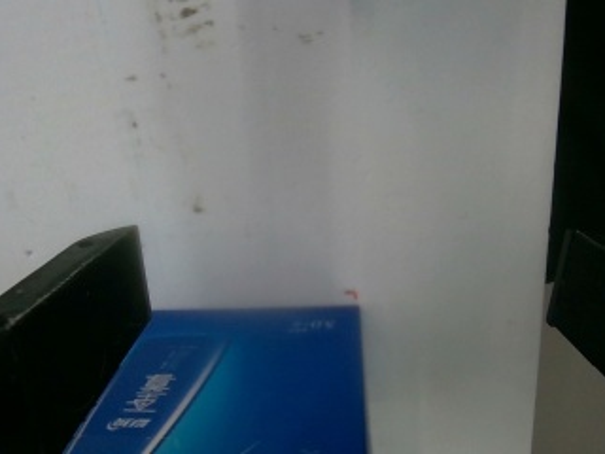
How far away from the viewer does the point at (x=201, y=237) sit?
~32.0 centimetres

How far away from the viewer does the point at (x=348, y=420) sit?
~20.7 centimetres

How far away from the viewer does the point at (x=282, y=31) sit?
~26.9 centimetres

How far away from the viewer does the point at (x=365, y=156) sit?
~28.8 centimetres

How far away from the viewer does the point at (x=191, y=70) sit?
~28.2 centimetres

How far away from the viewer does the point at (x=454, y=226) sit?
~29.6 centimetres

